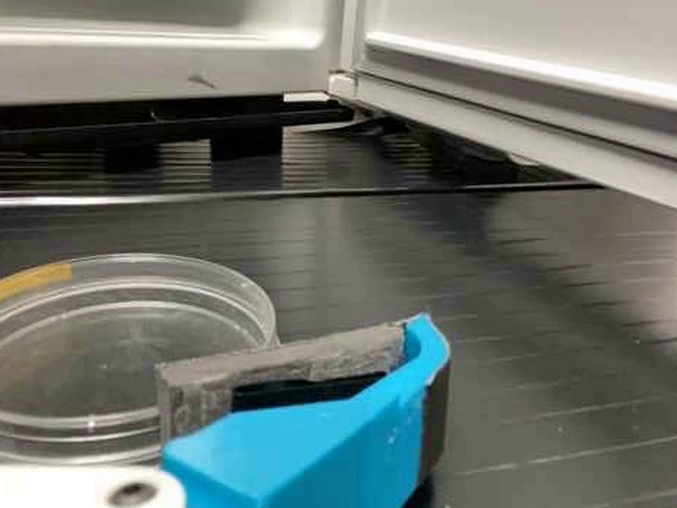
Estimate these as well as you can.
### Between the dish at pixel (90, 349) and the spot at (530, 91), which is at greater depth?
The spot at (530, 91)

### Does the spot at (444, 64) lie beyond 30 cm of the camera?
Yep

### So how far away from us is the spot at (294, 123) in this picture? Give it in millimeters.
~501 mm

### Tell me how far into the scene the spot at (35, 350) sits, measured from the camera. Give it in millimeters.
~202 mm

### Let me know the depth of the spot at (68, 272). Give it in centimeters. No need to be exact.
~23 cm

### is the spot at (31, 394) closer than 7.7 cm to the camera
Nope

